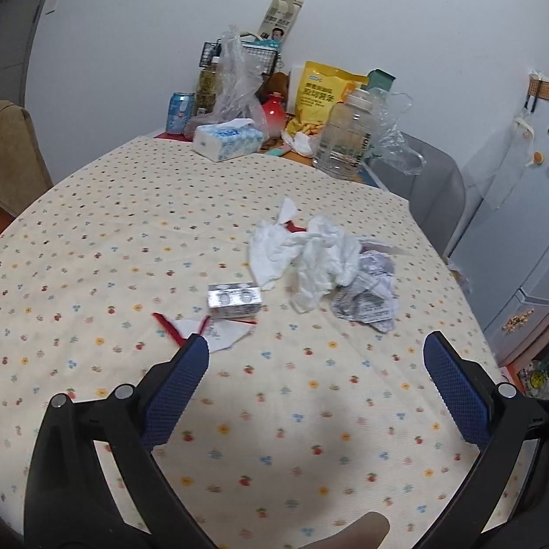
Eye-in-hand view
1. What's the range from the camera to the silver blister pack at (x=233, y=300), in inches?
Estimated at 8.2 inches.
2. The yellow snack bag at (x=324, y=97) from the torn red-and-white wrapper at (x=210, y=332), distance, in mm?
Around 778 millimeters, point to point.
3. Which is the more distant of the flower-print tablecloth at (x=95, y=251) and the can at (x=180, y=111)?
Farther: the can
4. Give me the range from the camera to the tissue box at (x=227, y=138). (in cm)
Approximately 48.1 centimeters.
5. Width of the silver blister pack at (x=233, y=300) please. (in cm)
Looks like 3.0 centimeters.
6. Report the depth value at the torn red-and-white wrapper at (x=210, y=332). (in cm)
About 20.5 centimeters from the camera.
